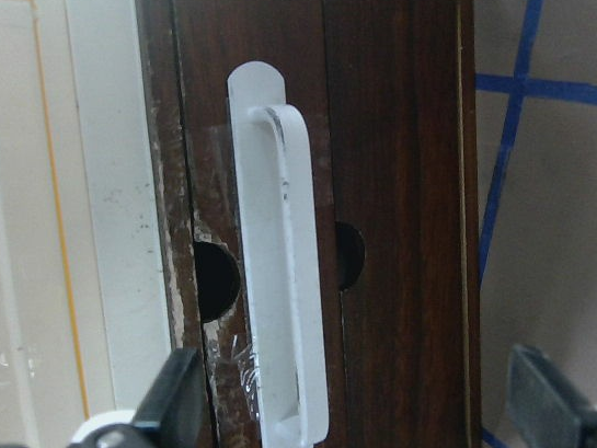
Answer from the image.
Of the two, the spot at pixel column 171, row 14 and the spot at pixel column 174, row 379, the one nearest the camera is the spot at pixel column 174, row 379.
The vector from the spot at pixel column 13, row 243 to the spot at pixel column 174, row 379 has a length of 0.12 metres.
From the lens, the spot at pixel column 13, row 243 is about 0.21 metres away.
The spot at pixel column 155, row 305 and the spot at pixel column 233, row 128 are 0.09 metres apart.
